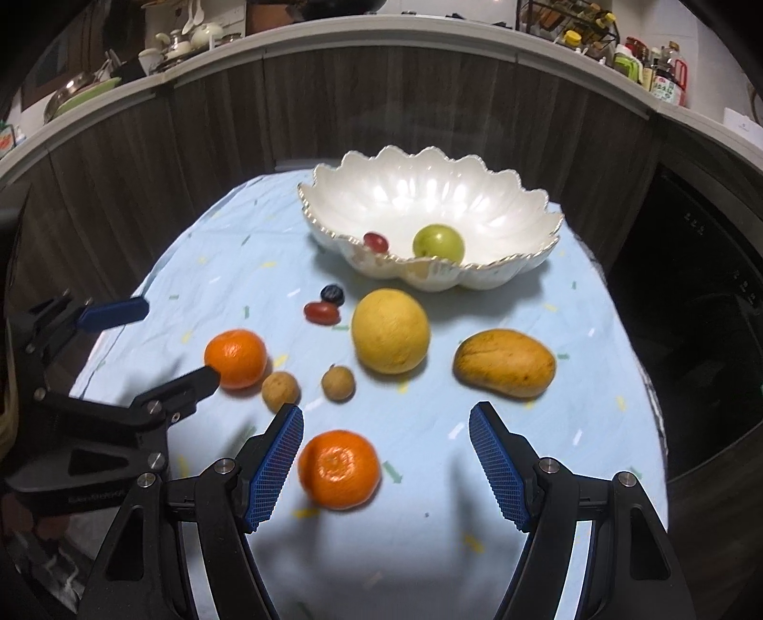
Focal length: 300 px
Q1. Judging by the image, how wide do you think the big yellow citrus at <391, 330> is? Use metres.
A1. 0.05

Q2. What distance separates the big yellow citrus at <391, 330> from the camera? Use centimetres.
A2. 18

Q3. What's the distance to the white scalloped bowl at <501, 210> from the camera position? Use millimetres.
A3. 338

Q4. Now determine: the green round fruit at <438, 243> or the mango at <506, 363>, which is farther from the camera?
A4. green round fruit

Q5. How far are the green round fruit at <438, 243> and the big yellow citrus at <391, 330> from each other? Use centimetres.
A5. 11

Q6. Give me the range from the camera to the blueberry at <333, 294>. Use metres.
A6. 0.25

